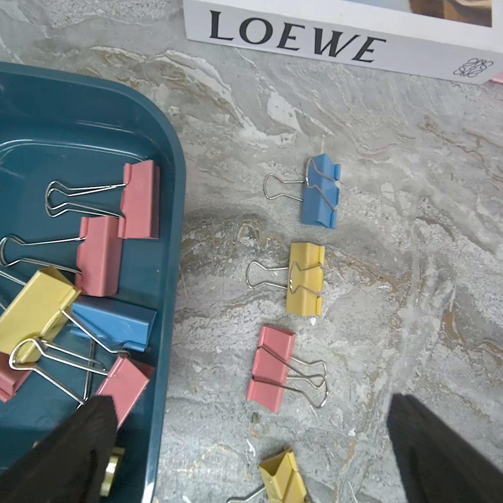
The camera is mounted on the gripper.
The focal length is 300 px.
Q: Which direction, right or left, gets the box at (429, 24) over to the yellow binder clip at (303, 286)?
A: left
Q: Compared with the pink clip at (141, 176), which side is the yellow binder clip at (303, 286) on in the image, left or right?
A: right
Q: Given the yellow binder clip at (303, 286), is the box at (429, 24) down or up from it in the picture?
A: up
